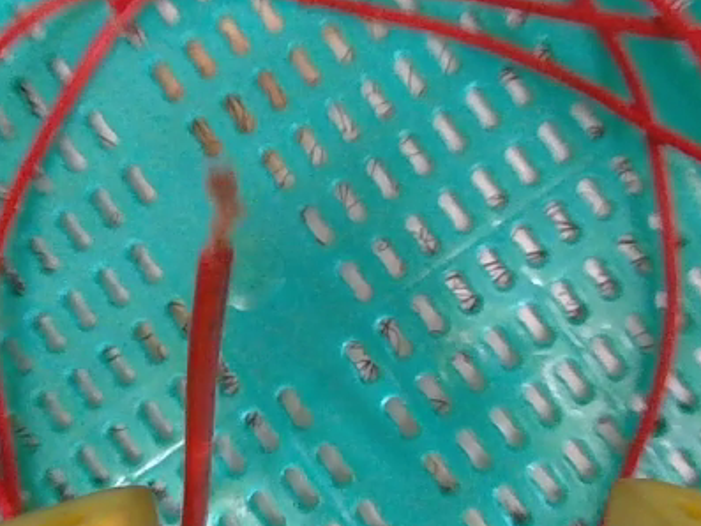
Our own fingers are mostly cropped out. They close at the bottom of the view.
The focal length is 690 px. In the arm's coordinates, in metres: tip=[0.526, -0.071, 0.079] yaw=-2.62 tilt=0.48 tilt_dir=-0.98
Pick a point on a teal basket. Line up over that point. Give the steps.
Teal basket: pixel (438, 366)
Where the gripper would land: (391, 428)
Error right in the image ≈ 0.010 m
Error up in the image ≈ 0.014 m
Image right, in the arm's axes = (cos(yaw), sin(yaw)) = (cos(-2.62), sin(-2.62)) = (-0.867, -0.498)
Image up, in the arm's axes = (-sin(yaw), cos(yaw)) = (0.498, -0.867)
Move = error right * image right + error up * image up = 0.010 * (-0.867, -0.498) + 0.014 * (0.498, -0.867) = (-0.002, -0.017) m
Goal = tip + move = (0.526, -0.071) + (-0.002, -0.017) = (0.524, -0.088) m
Length of the move = sqrt((-0.002)^2 + (-0.017)^2) = 0.017 m
Already lined up (within 0.02 m)? 0.017 < 0.02, so yes
